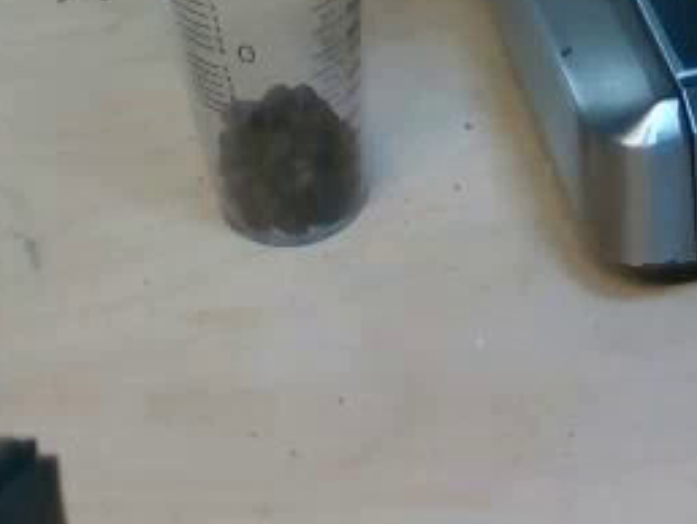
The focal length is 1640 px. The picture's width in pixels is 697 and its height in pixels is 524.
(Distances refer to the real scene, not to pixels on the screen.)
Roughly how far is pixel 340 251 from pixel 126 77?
0.091 meters

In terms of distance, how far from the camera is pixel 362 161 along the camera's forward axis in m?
0.424

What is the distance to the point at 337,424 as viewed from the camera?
39.5 centimetres

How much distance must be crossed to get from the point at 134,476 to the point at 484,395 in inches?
3.31

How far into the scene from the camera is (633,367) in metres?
0.398

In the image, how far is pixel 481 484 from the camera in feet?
1.252

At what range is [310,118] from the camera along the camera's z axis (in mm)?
389

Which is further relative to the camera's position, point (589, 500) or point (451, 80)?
point (451, 80)

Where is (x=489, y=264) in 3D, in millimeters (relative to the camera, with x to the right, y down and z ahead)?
(36, 1, 421)

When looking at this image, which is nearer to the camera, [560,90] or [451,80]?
[560,90]

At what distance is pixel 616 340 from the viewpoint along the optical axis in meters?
0.404

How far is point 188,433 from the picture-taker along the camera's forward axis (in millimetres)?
396

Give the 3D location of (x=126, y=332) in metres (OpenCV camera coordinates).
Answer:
(-0.055, 0.017, 0.416)

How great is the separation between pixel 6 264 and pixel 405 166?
0.350 ft

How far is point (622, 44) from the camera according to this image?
39.0cm

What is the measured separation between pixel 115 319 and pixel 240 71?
0.269 feet
